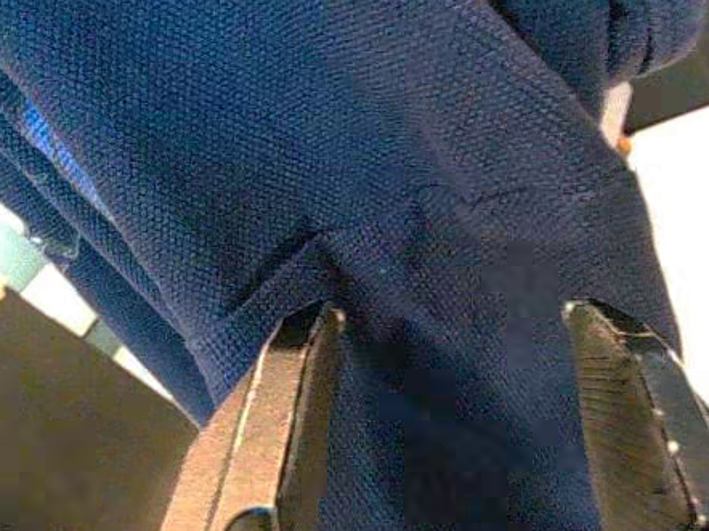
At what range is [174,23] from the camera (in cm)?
10.0

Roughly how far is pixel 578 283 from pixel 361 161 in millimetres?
40

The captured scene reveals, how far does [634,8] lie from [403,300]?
5.7 cm

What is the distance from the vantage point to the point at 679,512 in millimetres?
66

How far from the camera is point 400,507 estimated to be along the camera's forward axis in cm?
10.4

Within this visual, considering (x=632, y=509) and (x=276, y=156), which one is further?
(x=276, y=156)

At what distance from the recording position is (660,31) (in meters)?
0.087

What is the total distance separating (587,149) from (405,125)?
0.029 meters

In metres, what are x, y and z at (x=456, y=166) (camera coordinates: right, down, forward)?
(0.015, -0.015, 0.095)

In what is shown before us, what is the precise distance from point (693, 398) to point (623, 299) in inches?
0.70

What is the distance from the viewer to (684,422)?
69 mm

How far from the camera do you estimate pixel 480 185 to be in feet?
0.303

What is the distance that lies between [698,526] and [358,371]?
0.061 metres

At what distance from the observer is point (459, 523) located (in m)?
0.107

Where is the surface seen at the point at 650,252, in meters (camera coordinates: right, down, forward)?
(0.050, -0.002, 0.106)

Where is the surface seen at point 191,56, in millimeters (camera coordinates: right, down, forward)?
(-25, -33, 103)

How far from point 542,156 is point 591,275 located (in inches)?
0.86

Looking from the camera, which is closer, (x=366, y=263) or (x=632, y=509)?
(x=632, y=509)

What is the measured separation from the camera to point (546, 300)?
10.1 cm

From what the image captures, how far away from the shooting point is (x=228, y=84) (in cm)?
10.4
